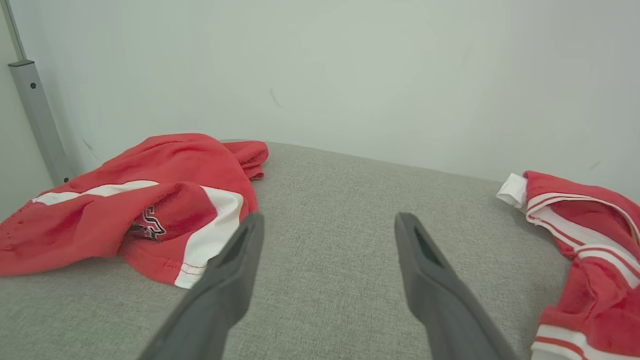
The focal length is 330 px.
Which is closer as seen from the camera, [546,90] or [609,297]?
[609,297]

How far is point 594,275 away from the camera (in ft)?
0.573

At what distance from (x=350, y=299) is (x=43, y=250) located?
0.232 m

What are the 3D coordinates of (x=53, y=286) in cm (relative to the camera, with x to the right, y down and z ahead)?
(-18.5, 7.3, 22.0)

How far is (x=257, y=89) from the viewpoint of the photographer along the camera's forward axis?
1.963ft

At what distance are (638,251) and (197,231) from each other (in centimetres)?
31.8

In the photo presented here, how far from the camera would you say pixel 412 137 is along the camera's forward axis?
1.874ft

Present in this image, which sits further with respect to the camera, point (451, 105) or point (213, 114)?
point (213, 114)

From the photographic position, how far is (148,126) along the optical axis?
2.224ft

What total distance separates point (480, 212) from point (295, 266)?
0.653ft

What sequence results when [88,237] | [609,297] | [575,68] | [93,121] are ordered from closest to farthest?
[609,297] → [88,237] → [575,68] → [93,121]

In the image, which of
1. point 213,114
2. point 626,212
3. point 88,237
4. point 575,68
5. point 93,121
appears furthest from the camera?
point 93,121

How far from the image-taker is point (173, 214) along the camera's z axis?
0.757 feet

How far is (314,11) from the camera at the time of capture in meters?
0.531

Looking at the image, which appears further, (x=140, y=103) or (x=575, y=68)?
(x=140, y=103)

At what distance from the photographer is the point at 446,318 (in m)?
0.066

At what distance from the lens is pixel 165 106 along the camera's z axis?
0.651 meters

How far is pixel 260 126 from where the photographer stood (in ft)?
2.054

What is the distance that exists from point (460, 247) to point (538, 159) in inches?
14.74

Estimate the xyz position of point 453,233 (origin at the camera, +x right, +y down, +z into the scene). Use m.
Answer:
(0.119, 0.047, 0.286)

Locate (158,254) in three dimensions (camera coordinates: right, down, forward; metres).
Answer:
(-0.112, 0.052, 0.227)

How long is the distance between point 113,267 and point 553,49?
599 millimetres

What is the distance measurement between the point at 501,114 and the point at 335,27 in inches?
11.62
